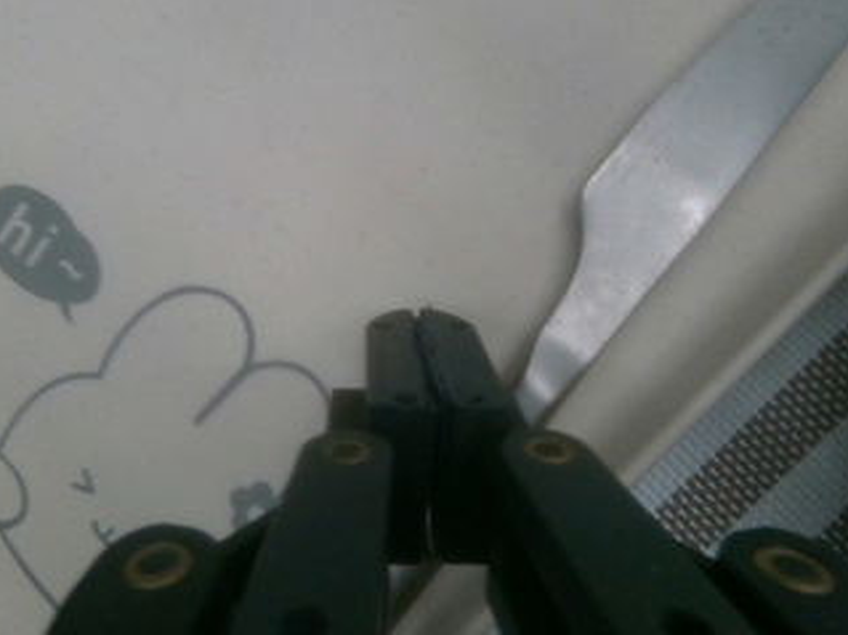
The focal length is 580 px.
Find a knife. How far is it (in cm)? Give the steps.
Location: (676, 166)
Endpoints: (622, 143), (709, 213)
Apparent size = sqrt((709 - 622)^2 + (213 - 143)^2) = 112 px
Actual size ≈ 2.1 cm
Distance from the camera = focal length * actual size / apparent size = 580 * 2.1 / 112 = 10.9 cm
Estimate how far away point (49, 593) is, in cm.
12.2
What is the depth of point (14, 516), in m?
0.12
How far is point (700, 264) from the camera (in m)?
0.11
